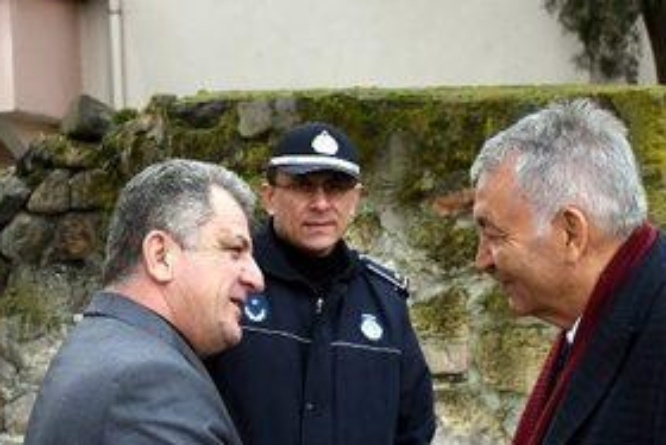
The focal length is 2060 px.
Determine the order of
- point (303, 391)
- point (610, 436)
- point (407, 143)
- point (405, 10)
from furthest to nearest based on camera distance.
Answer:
point (405, 10) > point (407, 143) > point (303, 391) > point (610, 436)

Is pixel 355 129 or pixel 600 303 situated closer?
pixel 600 303

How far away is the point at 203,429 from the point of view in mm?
3523

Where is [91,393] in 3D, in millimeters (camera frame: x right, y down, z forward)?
(-412, 293, 3492)

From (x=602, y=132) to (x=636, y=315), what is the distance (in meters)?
0.35

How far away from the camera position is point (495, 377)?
782cm

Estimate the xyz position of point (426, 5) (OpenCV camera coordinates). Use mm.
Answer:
(666, -1541, 14829)

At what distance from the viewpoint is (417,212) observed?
25.7ft

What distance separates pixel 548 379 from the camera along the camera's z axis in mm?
3675

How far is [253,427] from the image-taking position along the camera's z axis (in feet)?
16.6

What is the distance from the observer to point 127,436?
3444mm

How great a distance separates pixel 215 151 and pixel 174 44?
7786mm

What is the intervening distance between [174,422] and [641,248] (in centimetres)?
83

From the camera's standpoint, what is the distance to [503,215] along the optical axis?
11.5 feet

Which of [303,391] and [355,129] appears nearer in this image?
[303,391]

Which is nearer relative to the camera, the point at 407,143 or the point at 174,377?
the point at 174,377

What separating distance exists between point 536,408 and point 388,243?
14.0ft

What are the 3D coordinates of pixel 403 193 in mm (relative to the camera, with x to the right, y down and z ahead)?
(265, -108, 7846)

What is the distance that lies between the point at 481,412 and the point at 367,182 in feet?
3.21

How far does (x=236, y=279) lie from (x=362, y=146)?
13.5 feet

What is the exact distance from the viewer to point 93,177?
8.38 meters

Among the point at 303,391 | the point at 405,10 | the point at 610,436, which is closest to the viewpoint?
the point at 610,436

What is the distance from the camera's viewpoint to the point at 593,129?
11.5 feet
